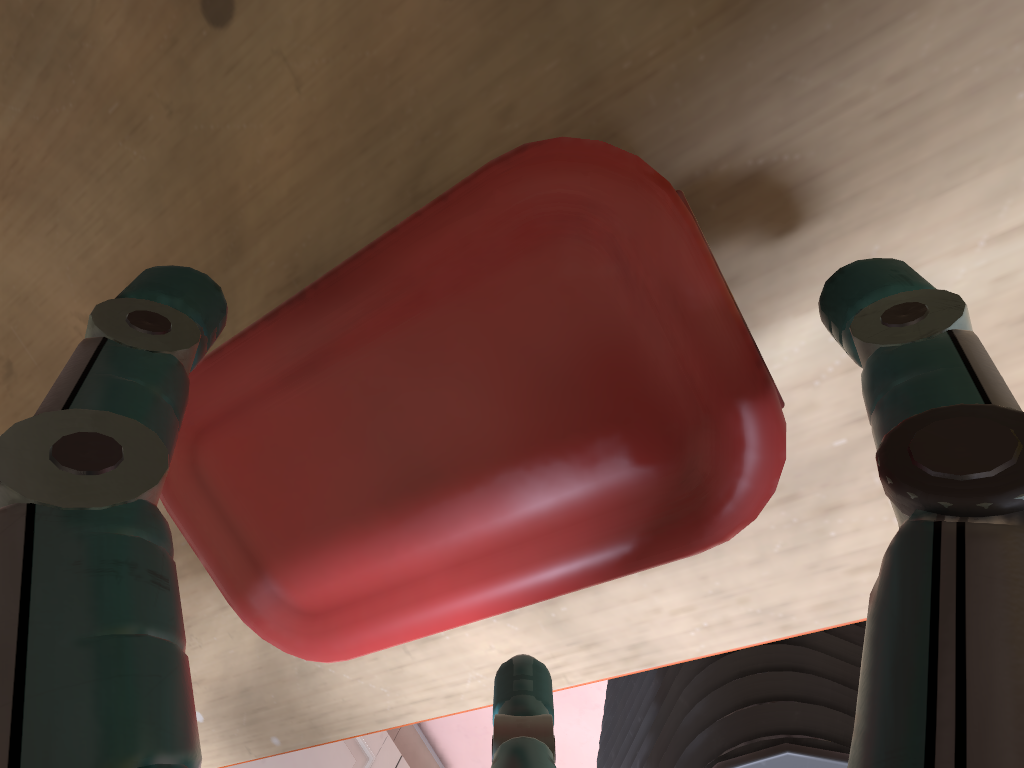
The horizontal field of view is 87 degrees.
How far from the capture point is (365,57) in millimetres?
177

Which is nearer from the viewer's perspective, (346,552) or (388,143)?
(346,552)

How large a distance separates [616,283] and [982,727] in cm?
8.6

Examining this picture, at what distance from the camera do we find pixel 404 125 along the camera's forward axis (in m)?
0.179

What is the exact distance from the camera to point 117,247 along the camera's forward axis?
0.226 m

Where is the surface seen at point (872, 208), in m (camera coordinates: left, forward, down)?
(-0.101, 0.151, -0.049)

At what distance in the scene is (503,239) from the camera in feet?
0.379

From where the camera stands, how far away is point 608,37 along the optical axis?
15.6 centimetres

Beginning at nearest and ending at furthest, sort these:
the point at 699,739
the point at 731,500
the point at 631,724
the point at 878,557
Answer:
the point at 731,500 < the point at 878,557 < the point at 699,739 < the point at 631,724

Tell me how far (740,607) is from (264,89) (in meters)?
0.251

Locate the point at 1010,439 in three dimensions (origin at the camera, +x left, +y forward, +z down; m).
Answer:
(-0.057, 0.062, 0.006)

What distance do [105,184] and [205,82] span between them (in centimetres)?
6.6

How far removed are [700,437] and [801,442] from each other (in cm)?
7.7

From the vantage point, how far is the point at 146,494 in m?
0.067

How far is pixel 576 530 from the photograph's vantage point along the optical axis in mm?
130

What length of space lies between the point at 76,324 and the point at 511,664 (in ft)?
0.790

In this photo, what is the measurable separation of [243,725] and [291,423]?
0.805ft

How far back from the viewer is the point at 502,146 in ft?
0.567

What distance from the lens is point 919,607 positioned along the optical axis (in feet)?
0.175

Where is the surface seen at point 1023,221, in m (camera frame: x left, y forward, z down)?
(-0.135, 0.142, -0.043)

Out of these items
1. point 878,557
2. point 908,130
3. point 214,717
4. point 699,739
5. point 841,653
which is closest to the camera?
point 908,130

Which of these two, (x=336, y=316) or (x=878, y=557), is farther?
(x=878, y=557)

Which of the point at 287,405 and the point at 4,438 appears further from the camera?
the point at 287,405
